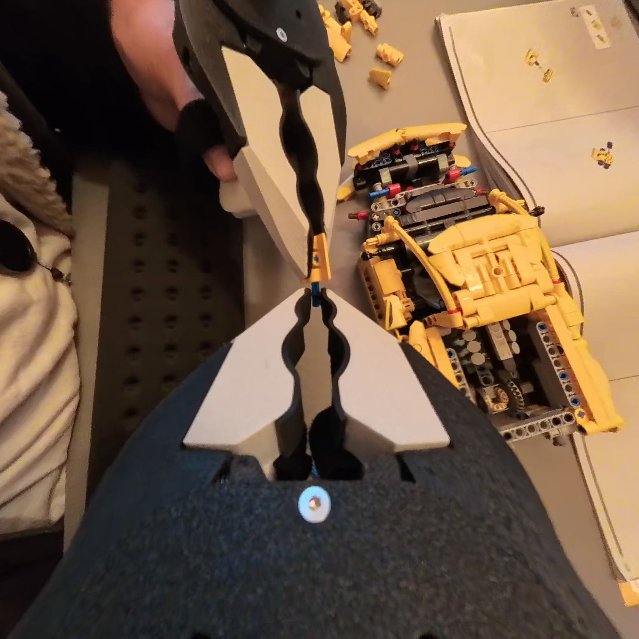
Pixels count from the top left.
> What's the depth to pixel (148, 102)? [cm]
18.3 centimetres
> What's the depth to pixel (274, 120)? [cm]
12.6 centimetres
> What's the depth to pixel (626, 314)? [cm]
18.9 centimetres
